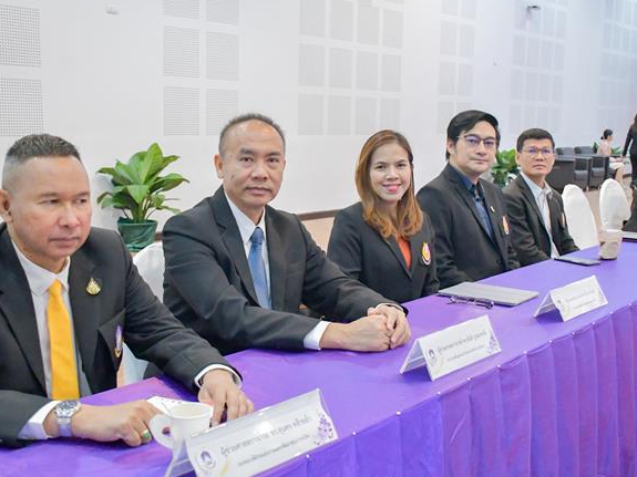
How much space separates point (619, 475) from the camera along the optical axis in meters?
1.93

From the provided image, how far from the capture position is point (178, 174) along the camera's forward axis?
7190 mm

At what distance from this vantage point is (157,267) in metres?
2.25

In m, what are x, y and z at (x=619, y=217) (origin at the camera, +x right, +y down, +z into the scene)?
(2.17, -0.15, 4.92)

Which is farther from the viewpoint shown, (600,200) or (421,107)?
(421,107)

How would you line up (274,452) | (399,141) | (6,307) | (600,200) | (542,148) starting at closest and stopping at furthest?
(274,452)
(6,307)
(399,141)
(542,148)
(600,200)

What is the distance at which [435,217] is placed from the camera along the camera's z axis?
3.10 meters

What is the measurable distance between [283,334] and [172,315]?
11.5 inches

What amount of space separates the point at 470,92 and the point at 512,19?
197 centimetres

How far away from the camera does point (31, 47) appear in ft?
19.4

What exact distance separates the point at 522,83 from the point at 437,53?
3.21 meters

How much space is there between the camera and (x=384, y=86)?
9828mm

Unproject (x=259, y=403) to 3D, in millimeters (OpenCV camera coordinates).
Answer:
(-117, 329, 1346)

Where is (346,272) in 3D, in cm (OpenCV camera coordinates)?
(11, 13, 261)

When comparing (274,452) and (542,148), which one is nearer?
(274,452)

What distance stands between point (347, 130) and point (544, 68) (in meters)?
6.37

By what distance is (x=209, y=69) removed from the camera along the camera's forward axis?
24.4ft

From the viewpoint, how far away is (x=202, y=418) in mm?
1050

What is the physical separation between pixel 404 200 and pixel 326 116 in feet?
21.2

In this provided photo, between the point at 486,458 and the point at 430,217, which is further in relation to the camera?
the point at 430,217

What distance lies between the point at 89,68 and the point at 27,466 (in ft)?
19.5

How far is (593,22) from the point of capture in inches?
599

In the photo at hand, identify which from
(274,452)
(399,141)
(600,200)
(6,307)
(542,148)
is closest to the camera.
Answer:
(274,452)
